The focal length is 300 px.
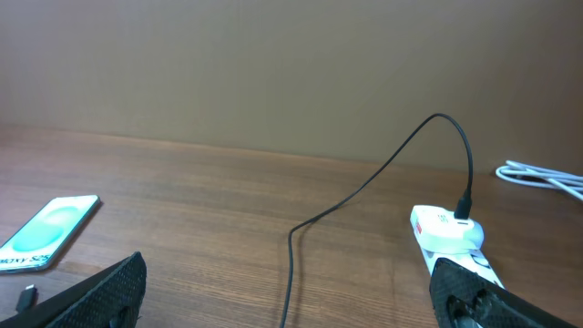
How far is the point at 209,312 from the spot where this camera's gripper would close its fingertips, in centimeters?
23.4

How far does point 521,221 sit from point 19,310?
0.637 meters

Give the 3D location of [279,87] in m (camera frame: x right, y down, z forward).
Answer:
(-0.019, -0.150, 0.589)

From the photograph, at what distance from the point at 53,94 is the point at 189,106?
1.129ft

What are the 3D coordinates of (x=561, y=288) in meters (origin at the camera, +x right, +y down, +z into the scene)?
(0.309, 0.142, 0.332)

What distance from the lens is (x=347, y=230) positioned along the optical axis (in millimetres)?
411

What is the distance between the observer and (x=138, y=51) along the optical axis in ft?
1.989

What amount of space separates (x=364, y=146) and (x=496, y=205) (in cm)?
24.9

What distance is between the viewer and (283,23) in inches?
21.10

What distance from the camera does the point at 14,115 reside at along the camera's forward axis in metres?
0.734

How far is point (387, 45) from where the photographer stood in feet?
1.712

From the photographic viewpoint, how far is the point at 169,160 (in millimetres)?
590

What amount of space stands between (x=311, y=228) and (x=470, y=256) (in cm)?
19.4

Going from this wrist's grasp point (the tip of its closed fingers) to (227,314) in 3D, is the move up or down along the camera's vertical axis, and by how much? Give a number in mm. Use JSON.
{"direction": "down", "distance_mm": 112}

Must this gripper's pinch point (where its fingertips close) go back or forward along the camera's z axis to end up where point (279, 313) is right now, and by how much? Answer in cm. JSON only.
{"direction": "forward", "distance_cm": 19.3}

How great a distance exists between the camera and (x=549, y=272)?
13.91 inches

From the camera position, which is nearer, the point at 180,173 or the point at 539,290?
the point at 539,290

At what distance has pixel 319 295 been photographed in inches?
12.20

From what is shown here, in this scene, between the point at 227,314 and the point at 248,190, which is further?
the point at 248,190

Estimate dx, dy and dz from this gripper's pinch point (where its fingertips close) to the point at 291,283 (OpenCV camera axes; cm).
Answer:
(0.3, 9.7, 22.7)

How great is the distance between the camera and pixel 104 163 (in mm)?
567

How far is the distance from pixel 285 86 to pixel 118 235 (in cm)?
38.6

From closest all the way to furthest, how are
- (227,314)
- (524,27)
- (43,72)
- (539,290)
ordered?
(227,314), (539,290), (524,27), (43,72)

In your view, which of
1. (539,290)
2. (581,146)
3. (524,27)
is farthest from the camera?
(581,146)

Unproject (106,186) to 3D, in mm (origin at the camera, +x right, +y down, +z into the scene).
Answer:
(-307, 39, 493)

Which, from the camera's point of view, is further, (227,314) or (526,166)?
(526,166)

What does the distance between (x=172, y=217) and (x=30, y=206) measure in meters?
0.216
